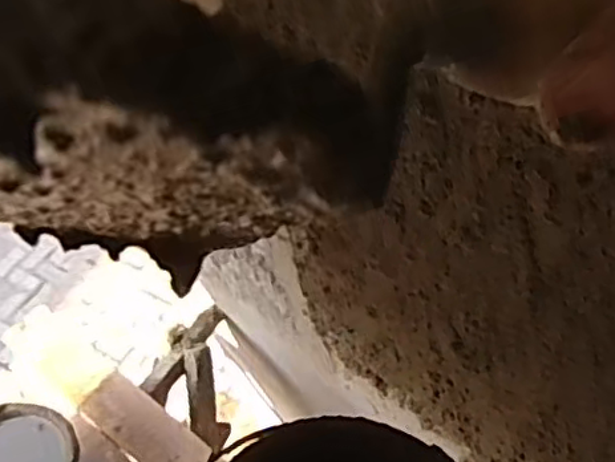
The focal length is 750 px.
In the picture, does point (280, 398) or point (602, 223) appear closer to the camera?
point (602, 223)

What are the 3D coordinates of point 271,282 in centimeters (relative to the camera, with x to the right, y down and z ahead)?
(-6.6, 10.2, 149.5)

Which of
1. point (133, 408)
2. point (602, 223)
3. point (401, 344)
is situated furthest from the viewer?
point (133, 408)

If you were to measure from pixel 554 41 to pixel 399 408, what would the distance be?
1.450m

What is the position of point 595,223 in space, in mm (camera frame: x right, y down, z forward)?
(273, -9, 690)

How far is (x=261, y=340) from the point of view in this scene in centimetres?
183.2

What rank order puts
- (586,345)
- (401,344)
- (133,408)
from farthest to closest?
1. (133,408)
2. (401,344)
3. (586,345)

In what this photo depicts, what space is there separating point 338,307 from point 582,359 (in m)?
0.522

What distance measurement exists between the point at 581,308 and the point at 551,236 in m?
0.108

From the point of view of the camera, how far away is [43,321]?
1883 mm

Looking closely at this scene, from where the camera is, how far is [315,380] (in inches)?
69.28

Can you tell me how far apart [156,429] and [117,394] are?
0.109m

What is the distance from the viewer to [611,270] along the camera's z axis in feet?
2.372

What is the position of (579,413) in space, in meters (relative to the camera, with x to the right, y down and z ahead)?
(0.371, 0.248, 0.971)

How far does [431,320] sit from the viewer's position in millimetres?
1098

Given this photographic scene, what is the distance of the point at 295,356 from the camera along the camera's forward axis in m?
1.745

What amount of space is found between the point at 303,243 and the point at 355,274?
4.49 inches

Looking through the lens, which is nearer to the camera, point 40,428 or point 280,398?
point 40,428

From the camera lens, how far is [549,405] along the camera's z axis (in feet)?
3.346

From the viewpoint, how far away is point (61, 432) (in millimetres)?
1525

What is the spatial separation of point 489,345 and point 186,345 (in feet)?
3.161

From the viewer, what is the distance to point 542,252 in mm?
787

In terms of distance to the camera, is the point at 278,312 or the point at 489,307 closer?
the point at 489,307
